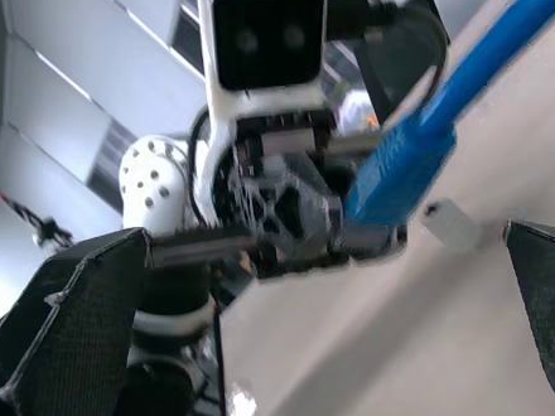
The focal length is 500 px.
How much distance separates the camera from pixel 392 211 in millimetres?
107

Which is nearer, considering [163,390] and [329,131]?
[329,131]

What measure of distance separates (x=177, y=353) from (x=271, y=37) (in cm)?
20.3

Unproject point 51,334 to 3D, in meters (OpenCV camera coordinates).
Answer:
(-0.029, 0.016, 0.063)

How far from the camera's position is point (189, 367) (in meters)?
0.312

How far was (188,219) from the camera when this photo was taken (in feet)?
0.934

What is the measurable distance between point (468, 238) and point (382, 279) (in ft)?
0.283

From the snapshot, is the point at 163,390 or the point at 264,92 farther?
the point at 163,390

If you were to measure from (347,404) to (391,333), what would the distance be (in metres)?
0.048

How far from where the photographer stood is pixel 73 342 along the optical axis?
2.71 inches

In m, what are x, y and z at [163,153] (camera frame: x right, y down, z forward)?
(-0.065, -0.031, 0.281)

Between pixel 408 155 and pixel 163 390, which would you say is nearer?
pixel 408 155

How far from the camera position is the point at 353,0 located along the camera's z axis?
0.667 ft

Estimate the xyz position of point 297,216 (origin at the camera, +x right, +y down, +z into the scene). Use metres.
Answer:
(0.006, 0.002, 0.156)

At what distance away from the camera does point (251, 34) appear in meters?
0.174

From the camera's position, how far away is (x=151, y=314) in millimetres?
288

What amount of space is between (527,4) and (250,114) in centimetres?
12.4

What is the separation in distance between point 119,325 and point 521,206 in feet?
0.811

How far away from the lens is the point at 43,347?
0.062 metres

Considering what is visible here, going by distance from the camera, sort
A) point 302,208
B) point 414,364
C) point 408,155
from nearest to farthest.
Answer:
1. point 408,155
2. point 302,208
3. point 414,364

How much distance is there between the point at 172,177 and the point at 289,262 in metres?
0.129

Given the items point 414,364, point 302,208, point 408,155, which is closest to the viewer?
point 408,155

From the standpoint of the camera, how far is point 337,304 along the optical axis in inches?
15.52
